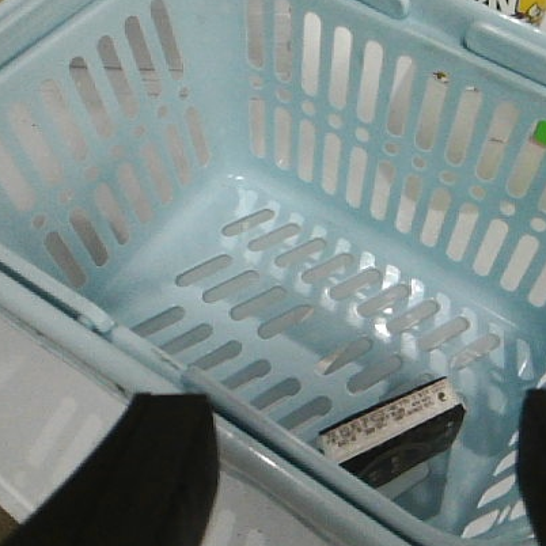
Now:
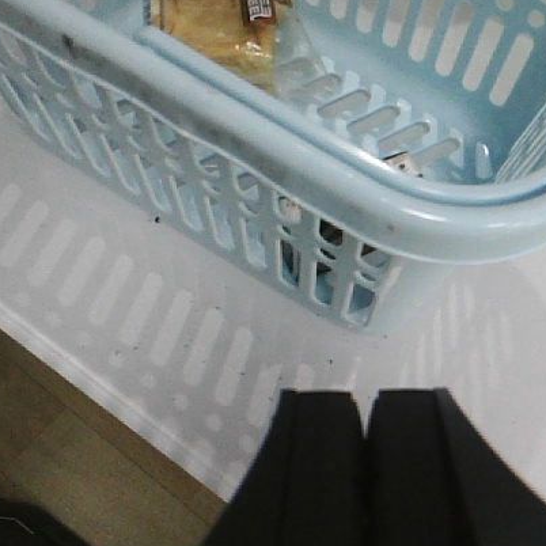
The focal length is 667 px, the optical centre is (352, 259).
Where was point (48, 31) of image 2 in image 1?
[103, 376]
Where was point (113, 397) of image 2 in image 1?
out of view
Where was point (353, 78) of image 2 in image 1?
[394, 272]
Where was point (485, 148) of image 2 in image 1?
[526, 345]
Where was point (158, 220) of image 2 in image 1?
hidden
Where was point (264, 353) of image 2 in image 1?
out of view
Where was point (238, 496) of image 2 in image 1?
on the gripper
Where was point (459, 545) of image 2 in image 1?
on the gripper
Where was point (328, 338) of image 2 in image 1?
out of view
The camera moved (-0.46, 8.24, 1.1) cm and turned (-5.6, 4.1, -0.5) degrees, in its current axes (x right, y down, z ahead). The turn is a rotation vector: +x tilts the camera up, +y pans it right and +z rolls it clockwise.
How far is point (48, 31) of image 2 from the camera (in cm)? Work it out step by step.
Match in image 1: (103, 376)
Lens distortion: small
With the camera's turn undone = (103, 376) rotated by (5.6, -4.1, 0.5) degrees = (50, 310)
Parallax in y = 310 − 31 = 279 px
Pixels from centre = 310 − 259 = 51 px
Depth = (focal length × move down − pixels from centre × move ahead) / parallax = (667 × 8.24 − 51 × 1.1) / 279 = (5496.08 − 56.1) / 279 = 5439.98 / 279 = 19.5 cm
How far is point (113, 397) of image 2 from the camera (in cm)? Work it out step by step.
Match in image 1: out of view, so can't triangulate
Estimated depth ≈ 33.3 cm
